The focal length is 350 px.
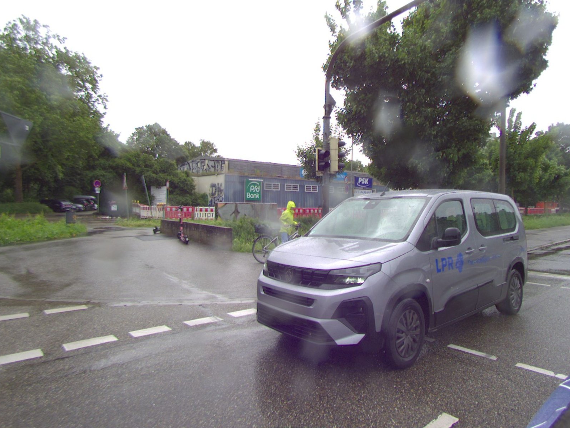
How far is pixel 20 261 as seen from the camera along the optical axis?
28.8 feet

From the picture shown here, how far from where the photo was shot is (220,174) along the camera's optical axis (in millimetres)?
35763

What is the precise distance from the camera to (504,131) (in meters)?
21.6

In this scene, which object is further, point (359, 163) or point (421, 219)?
point (359, 163)

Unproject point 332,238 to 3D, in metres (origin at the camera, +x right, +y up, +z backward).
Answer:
(0.55, -0.27, -4.10)

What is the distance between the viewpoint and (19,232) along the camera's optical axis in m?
12.3

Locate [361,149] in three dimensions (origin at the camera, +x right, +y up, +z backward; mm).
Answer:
(3545, 2873, -16328)

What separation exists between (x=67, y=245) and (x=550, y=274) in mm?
13347

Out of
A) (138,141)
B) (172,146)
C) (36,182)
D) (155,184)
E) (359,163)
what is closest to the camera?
(155,184)

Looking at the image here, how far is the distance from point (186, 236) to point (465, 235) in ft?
31.2

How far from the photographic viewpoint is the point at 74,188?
5496cm

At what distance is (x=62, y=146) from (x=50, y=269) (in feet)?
107

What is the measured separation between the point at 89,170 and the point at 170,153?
29.5 m

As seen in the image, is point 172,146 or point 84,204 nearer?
point 84,204

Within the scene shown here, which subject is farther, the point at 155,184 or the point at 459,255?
the point at 155,184

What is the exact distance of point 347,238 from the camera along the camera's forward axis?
13.1 ft

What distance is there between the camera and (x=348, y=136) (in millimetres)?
16020

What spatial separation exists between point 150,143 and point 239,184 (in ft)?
98.9

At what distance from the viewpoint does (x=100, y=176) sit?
31.5 metres

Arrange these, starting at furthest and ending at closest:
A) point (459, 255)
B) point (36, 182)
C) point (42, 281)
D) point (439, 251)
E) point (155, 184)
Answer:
point (36, 182), point (155, 184), point (42, 281), point (459, 255), point (439, 251)

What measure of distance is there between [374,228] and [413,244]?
2171mm

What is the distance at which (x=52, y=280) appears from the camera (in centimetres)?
710

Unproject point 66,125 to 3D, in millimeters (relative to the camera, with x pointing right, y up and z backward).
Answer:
(-19232, 7513, -31245)
